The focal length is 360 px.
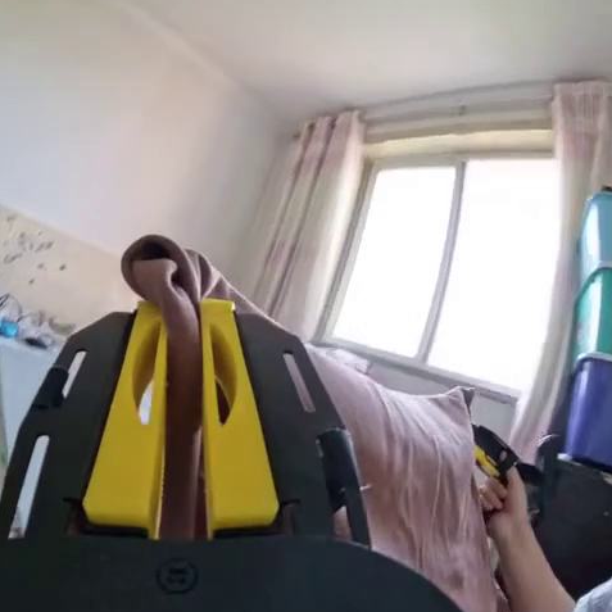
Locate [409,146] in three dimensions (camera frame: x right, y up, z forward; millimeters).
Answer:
(856, 1182, 2645)

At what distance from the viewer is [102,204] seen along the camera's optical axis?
2.019 meters

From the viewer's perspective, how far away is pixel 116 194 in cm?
207.7

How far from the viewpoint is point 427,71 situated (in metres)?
2.207

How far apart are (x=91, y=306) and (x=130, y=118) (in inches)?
52.23

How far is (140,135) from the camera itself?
2.134 m

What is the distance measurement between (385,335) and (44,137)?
254.1 cm

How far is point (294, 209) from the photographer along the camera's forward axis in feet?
9.047

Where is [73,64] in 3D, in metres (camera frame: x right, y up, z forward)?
(-1.373, 1.592, 1.656)

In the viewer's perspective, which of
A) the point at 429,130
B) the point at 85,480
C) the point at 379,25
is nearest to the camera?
the point at 85,480

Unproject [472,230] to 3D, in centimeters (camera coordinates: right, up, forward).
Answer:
(112.0, 47.0, 230.0)

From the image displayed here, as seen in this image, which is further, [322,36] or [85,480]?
[322,36]

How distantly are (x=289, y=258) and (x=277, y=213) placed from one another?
0.446 m

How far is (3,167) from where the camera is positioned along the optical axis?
57.74 inches

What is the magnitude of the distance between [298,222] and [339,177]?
456mm

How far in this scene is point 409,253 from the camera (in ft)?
8.294

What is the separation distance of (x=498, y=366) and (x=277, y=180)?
2.212 metres

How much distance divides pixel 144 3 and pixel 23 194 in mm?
1636

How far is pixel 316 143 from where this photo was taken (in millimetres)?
2855

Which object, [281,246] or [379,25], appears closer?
[379,25]

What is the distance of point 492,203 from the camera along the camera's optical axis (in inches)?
88.82

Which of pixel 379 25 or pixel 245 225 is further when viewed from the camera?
pixel 245 225

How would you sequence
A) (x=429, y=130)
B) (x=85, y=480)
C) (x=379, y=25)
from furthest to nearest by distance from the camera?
(x=429, y=130), (x=379, y=25), (x=85, y=480)
